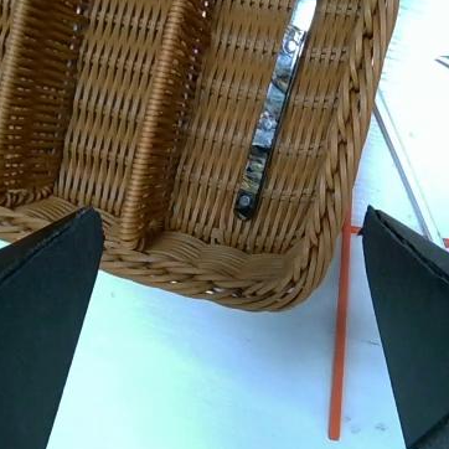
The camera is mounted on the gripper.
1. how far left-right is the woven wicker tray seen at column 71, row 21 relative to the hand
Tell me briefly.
Probably 10.6 centimetres to the left.
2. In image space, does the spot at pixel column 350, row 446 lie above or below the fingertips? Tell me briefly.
In the picture, the spot at pixel column 350, row 446 is below the fingertips.
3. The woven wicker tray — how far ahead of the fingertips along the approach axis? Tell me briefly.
Still 17.5 centimetres.
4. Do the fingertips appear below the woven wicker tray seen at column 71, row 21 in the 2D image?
Yes.
